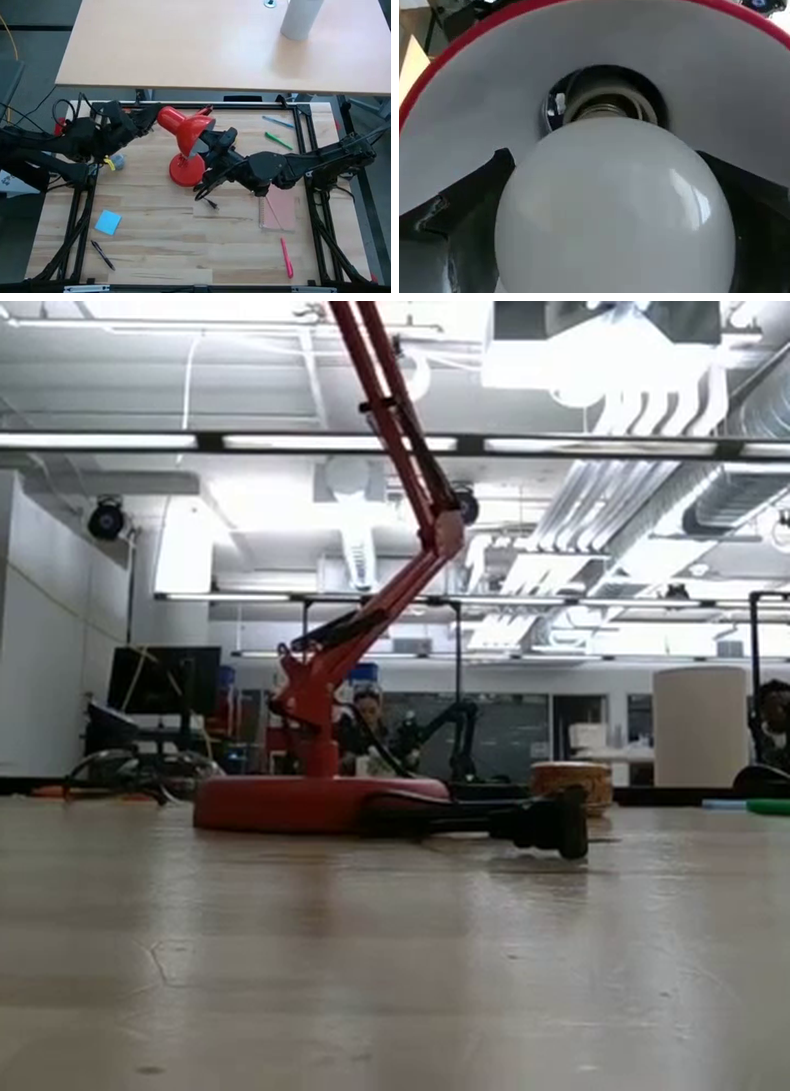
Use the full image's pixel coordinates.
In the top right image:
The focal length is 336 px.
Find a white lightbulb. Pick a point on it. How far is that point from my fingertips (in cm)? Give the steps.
Where the fingertips would meet: at (605, 164), depth ≈ 10.9 cm
White lightbulb: at (613, 205), depth ≈ 7.3 cm
Ahead = object depth - fingertip depth = 7.3 - 10.9 = -3.6 cm
Right of the fingertips ≈ -0.2 cm
Down from the fingertips ≈ 0.3 cm
Total distance = √(ahead² + right² + down²) = √((-3.6)² + (-0.2)² + 0.3²) = 3.6 cm
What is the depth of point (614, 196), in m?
0.074
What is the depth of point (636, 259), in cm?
7.0
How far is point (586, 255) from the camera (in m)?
0.071
